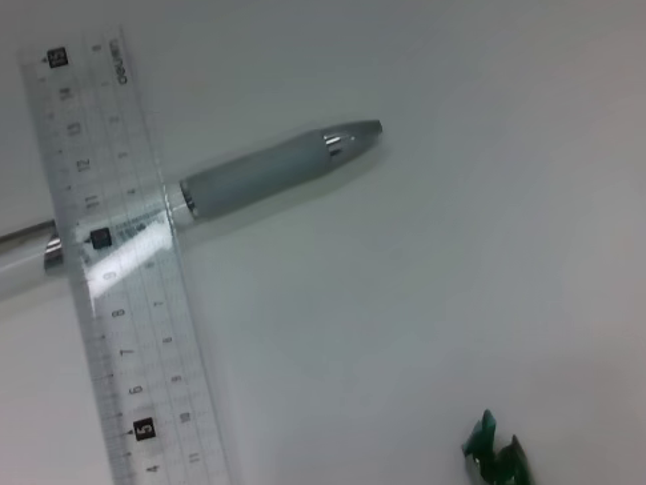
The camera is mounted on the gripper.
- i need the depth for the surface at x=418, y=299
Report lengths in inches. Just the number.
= 8
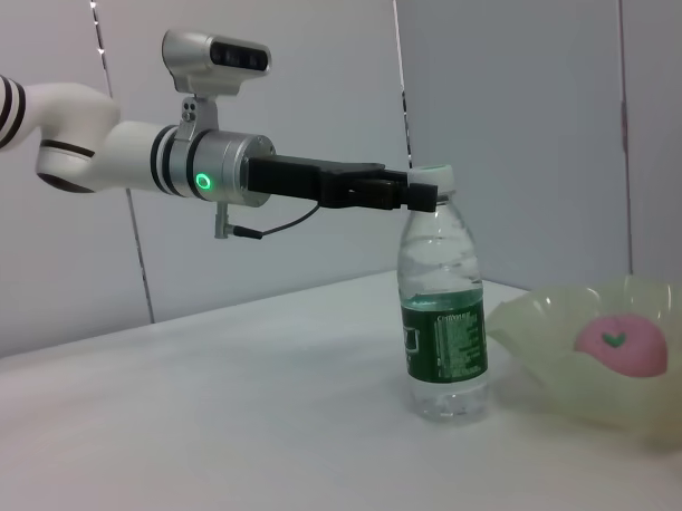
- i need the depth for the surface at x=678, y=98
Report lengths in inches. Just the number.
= 23
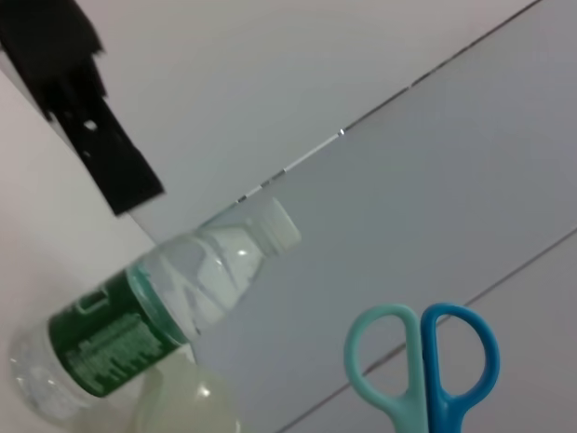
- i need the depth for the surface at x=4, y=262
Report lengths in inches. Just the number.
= 16
